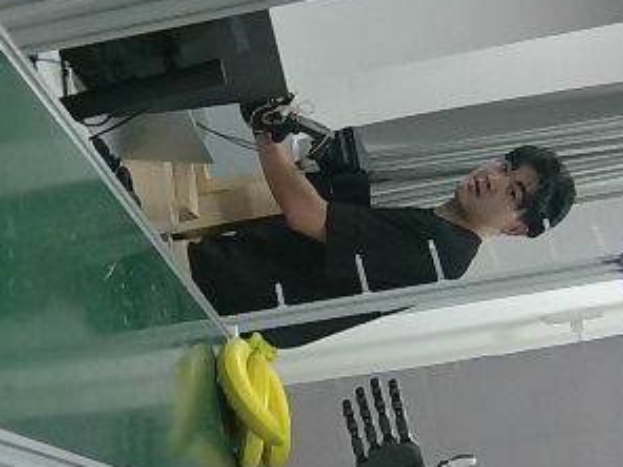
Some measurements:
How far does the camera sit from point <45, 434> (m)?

0.537 m

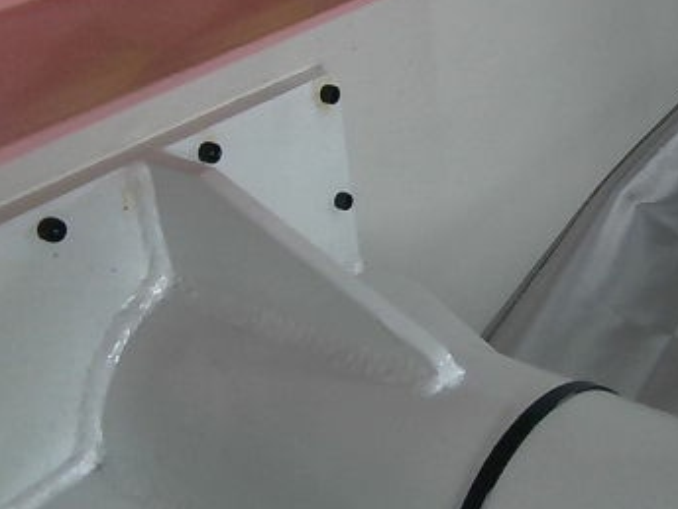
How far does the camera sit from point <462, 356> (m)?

0.338 m

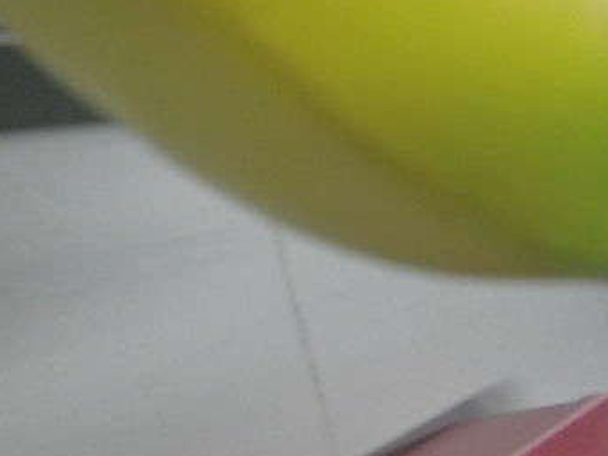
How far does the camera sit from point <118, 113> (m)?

0.132 m

